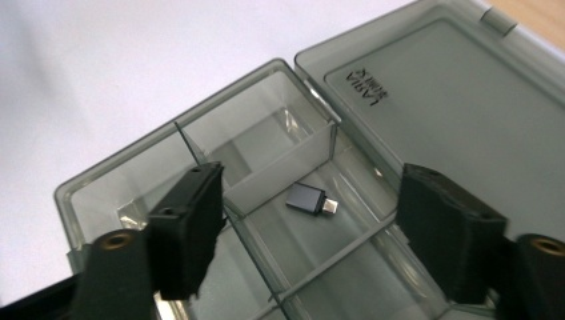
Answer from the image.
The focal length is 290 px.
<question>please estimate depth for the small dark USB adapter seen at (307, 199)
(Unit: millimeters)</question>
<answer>Around 157 mm</answer>
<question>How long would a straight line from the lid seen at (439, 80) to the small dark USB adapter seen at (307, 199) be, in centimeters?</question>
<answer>Around 11.3 cm</answer>
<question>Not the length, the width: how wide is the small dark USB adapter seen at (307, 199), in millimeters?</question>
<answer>Around 14 mm</answer>
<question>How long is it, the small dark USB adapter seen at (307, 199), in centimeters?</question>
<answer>Around 2.7 cm</answer>
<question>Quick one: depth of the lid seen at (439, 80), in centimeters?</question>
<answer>Around 18.0 cm</answer>
